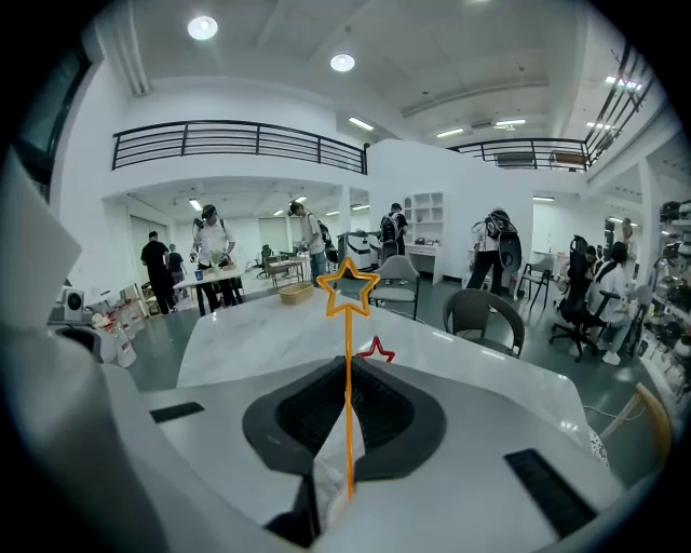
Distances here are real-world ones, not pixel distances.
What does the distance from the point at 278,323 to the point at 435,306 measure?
231.1cm

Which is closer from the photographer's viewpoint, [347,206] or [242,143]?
[242,143]

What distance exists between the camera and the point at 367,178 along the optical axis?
13.964 ft

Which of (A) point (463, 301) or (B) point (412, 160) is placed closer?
(A) point (463, 301)

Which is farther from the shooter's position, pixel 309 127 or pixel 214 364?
pixel 309 127

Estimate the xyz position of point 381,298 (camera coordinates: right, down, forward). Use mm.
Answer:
(325, 193, 1539)

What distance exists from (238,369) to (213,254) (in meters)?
1.411

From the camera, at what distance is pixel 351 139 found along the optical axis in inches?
189.52

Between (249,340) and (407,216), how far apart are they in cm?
388.0

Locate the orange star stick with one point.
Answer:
(348,358)

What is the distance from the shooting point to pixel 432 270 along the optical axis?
136.14 inches

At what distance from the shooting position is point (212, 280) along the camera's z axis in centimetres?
121.4

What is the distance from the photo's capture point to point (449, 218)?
2895 millimetres

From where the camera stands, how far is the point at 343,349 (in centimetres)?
41.8

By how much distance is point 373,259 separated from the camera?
12.790 ft

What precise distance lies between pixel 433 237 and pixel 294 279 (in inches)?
138.32

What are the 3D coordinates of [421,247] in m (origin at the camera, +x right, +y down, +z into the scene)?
(1.533, -0.639, 3.194)

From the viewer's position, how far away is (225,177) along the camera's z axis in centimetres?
241.9
